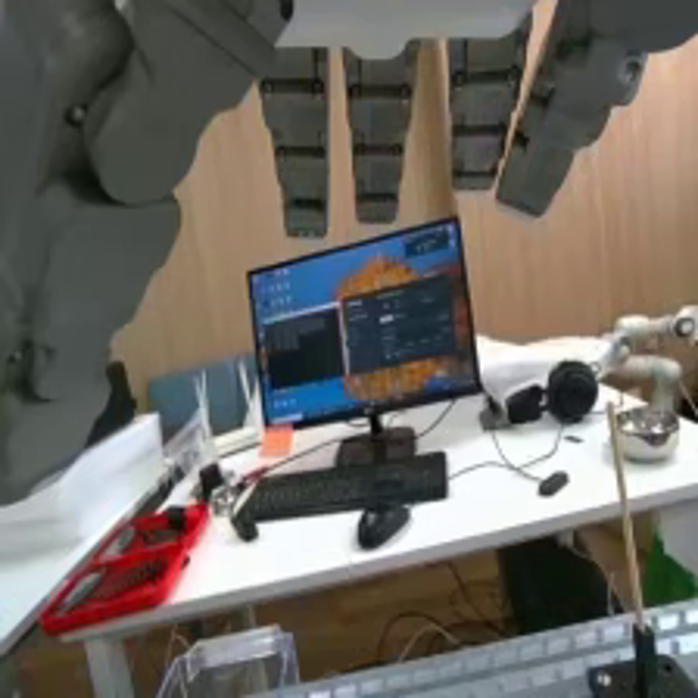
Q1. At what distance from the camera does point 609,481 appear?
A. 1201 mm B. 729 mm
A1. B. 729 mm

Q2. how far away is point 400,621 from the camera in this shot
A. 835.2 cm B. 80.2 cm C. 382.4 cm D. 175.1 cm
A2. D. 175.1 cm

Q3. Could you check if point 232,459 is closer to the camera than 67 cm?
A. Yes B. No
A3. B. No

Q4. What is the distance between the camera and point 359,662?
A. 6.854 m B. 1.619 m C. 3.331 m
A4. B. 1.619 m

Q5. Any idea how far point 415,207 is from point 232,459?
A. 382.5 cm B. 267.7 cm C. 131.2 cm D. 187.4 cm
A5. D. 187.4 cm

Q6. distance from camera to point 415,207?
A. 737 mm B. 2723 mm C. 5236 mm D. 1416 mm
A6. B. 2723 mm

